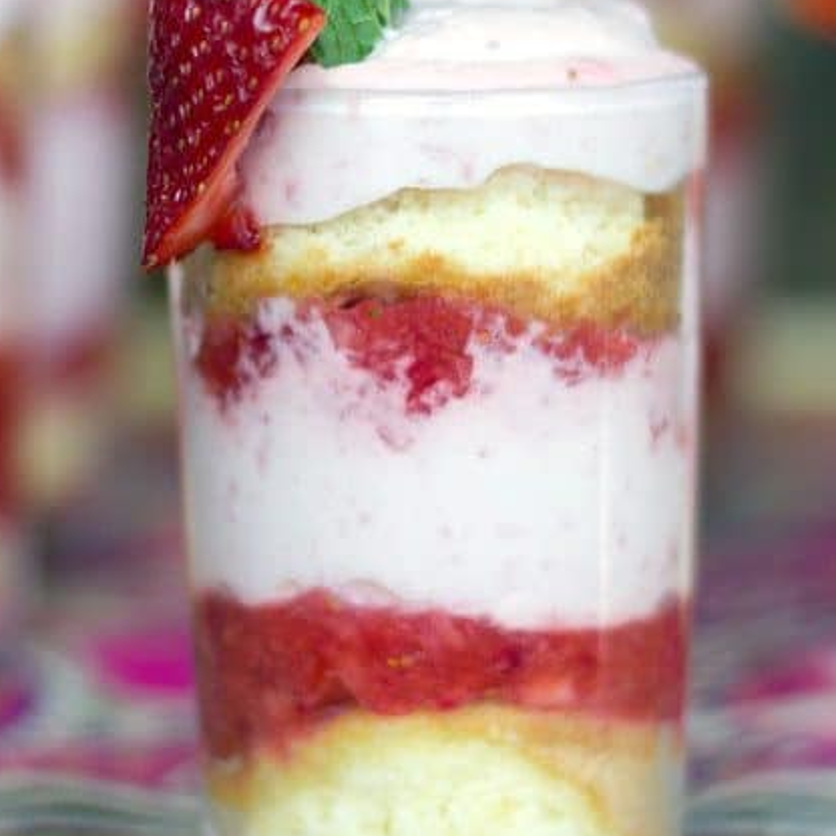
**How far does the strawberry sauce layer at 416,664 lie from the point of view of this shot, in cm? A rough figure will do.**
49 centimetres.

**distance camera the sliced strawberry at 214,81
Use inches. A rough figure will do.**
Roughly 19 inches.

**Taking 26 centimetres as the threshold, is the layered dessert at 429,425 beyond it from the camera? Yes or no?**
Yes

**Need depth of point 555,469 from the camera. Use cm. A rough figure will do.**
Estimated at 49 centimetres.

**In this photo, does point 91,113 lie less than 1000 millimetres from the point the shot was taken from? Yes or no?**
Yes

